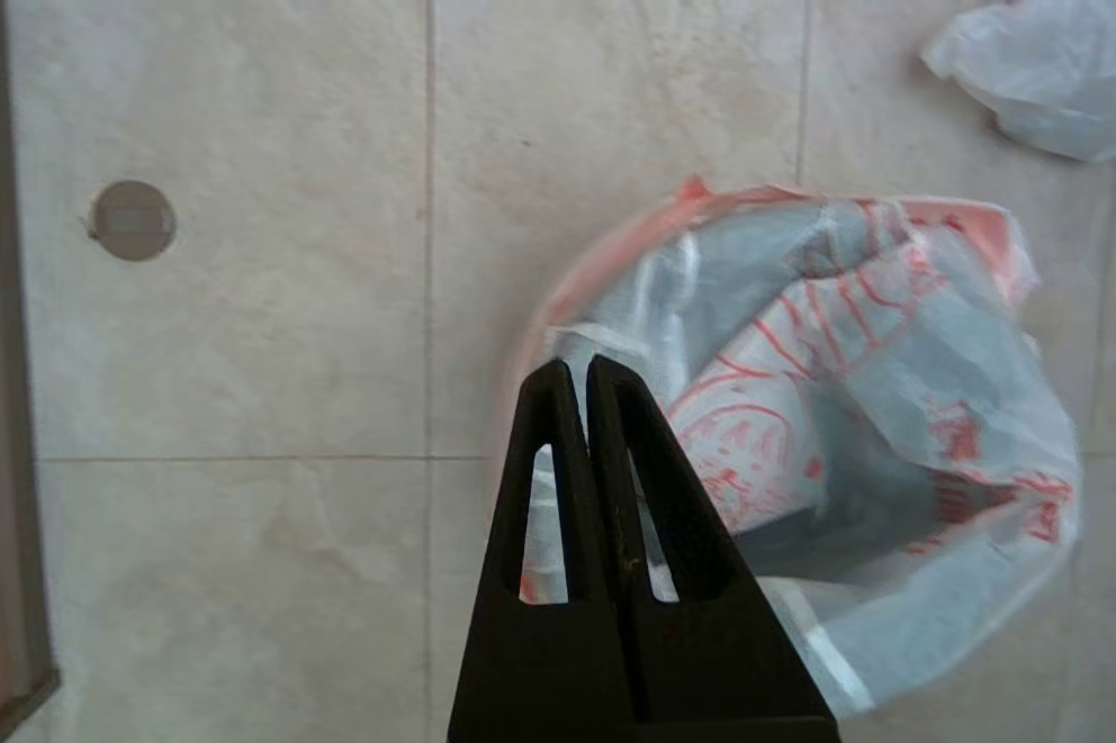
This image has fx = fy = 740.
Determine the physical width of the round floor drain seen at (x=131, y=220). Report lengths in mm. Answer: 63 millimeters
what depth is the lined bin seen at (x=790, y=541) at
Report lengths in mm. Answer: 434 millimeters
